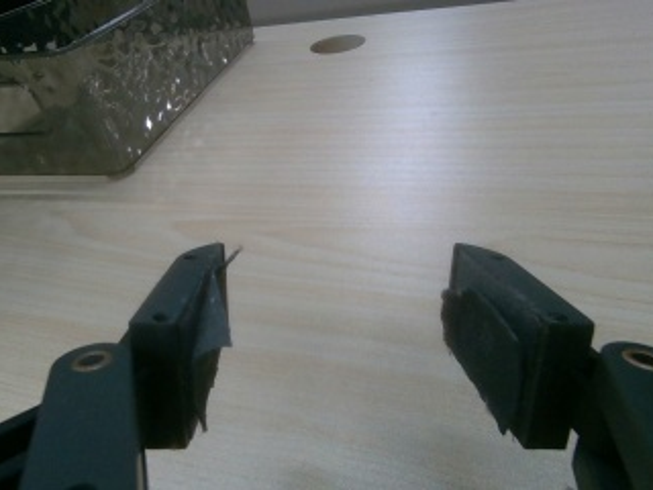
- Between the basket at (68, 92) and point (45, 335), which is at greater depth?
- the basket at (68, 92)
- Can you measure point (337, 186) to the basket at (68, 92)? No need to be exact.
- about 178 millimetres
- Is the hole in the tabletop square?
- No, it's round.
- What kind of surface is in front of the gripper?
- A light wood-grain tabletop
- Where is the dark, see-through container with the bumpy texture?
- It is on the tabletop, to the left of the round hole.
